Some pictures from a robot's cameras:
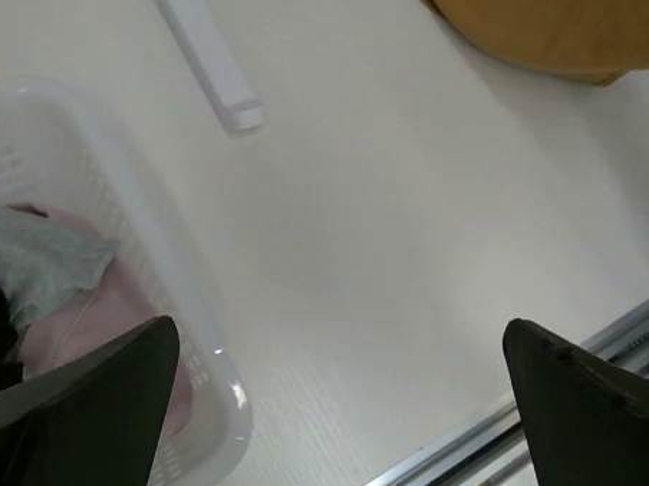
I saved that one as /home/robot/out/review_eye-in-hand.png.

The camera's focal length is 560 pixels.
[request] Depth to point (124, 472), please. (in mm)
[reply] Depth: 112 millimetres.
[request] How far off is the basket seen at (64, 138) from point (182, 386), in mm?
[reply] About 169 millimetres.
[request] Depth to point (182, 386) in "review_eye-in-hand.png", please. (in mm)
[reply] Its depth is about 322 millimetres.
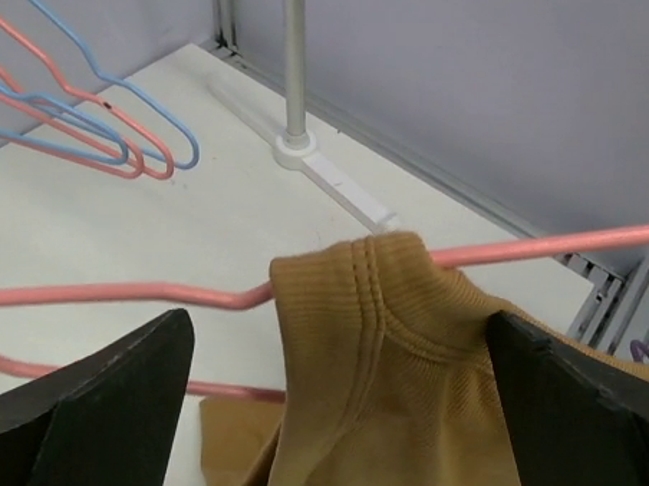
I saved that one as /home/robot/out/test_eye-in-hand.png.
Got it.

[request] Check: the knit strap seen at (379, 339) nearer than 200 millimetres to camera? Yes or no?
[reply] yes
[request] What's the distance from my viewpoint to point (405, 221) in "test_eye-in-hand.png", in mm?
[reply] Point (405, 221) in "test_eye-in-hand.png" sits about 716 millimetres away.
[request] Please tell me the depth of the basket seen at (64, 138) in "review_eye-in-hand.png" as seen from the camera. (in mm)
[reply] The basket seen at (64, 138) in "review_eye-in-hand.png" sits about 351 millimetres away.
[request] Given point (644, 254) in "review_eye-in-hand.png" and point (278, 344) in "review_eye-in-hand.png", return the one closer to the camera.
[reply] Point (278, 344) in "review_eye-in-hand.png" is in front.
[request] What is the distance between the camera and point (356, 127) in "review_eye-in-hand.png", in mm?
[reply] Close to 507 millimetres.
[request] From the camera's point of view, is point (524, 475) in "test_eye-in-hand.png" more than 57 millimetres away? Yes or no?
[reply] yes
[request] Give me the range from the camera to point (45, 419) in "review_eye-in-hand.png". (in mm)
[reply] Estimated at 84 millimetres.
